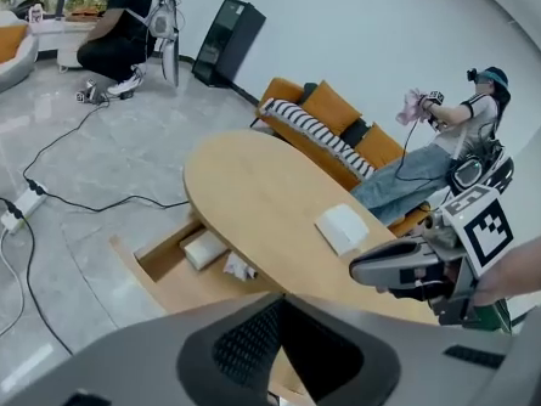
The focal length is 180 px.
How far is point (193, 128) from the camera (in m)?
1.193
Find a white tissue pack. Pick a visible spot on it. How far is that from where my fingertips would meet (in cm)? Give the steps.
Where the fingertips would meet: at (292, 290), depth ≈ 11.0 cm
White tissue pack: at (343, 226), depth ≈ 38.0 cm
Forward = object depth - fingertip depth = 38.0 - 11.0 = 27.0 cm
Right of the fingertips ≈ 12.9 cm
Down from the fingertips ≈ -0.8 cm
Straight-line distance = √(forward² + right² + down²) = √(27.0² + 12.9² + (-0.8)²) = 29.9 cm
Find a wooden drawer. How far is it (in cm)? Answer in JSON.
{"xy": [163, 265], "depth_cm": 28.9}
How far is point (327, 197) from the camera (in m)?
0.544
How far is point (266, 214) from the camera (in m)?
0.359
